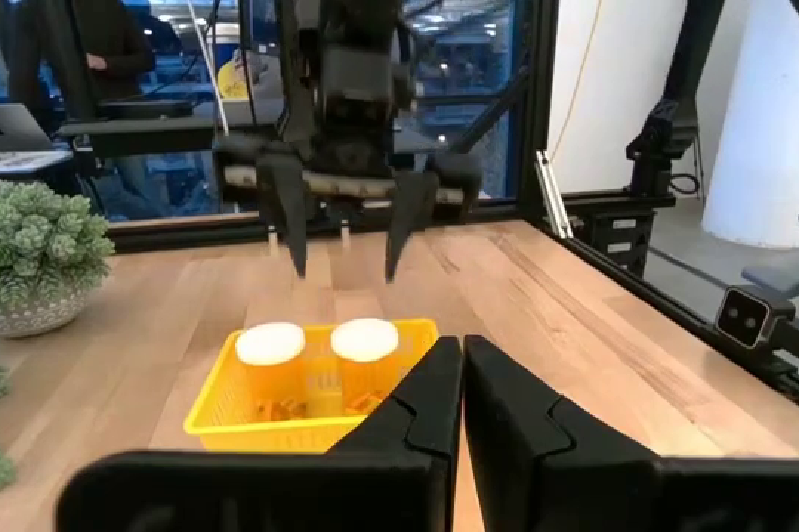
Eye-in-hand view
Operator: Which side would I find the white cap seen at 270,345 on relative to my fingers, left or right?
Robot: left
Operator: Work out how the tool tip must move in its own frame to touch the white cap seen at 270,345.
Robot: left by 10.9 cm / down by 9.9 cm / forward by 18.5 cm
